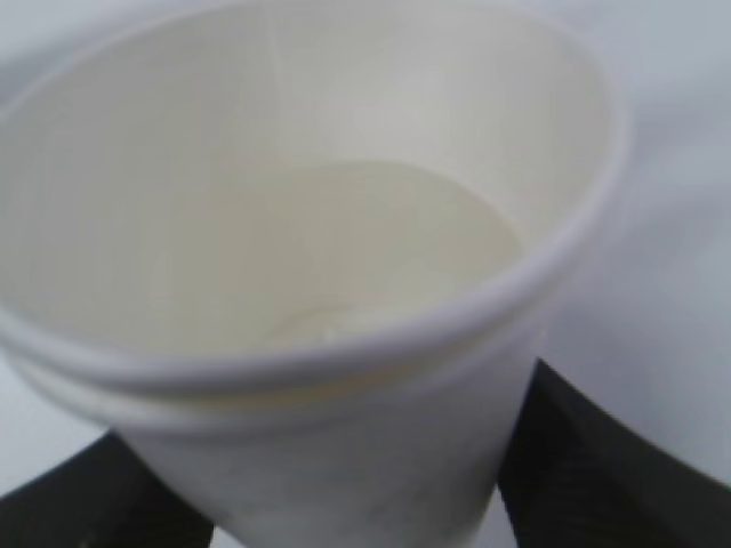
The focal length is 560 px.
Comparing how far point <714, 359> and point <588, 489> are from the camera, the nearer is point <588, 489>.
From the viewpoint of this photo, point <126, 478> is 7.2 cm away.
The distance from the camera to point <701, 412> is 16.0 cm.
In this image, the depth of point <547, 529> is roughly 8.9 cm.
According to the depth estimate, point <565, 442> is 8.2 cm from the camera.
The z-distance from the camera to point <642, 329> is 17.9 cm.
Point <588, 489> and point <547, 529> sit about 1.8 cm from each other.
